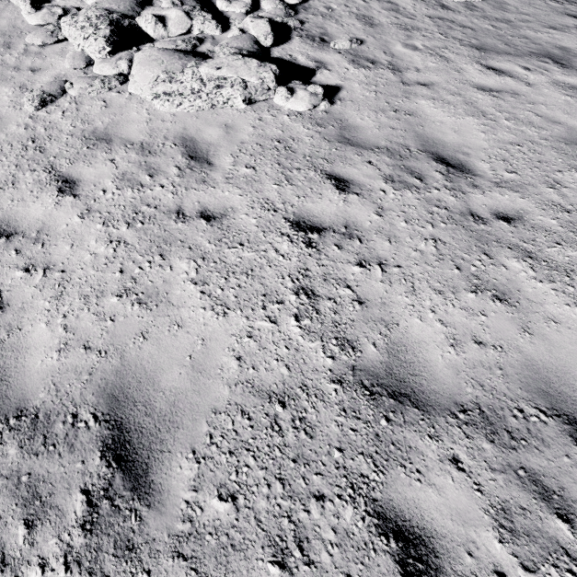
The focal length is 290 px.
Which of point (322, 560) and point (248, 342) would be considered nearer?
point (322, 560)

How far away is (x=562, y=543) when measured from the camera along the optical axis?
7.12 ft

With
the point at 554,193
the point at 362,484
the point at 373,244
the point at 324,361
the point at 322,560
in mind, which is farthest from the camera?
the point at 554,193

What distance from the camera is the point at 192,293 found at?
345 cm

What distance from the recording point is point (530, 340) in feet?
10.2

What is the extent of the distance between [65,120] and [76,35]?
8.90 ft

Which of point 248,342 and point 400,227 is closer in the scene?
point 248,342

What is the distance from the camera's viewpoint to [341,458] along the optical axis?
2.51m

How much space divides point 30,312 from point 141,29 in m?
7.20

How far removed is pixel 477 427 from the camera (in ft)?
8.66

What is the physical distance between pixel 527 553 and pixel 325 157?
197 inches

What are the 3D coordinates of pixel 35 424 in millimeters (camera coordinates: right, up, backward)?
(-2320, -1249, -2690)

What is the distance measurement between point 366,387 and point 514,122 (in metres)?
6.00

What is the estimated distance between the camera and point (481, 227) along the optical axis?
4.04m

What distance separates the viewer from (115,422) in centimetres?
269

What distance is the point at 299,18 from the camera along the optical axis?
310 inches

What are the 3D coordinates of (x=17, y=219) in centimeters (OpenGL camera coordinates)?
(-376, 95, -407)

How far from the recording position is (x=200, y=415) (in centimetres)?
272

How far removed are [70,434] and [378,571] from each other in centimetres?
275

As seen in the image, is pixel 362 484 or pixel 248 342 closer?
pixel 362 484

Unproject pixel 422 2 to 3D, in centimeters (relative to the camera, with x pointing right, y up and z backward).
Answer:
(416, 885, -916)

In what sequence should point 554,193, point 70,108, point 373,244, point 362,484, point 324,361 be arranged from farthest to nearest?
point 70,108, point 554,193, point 373,244, point 324,361, point 362,484

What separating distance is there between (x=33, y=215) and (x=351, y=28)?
8652mm
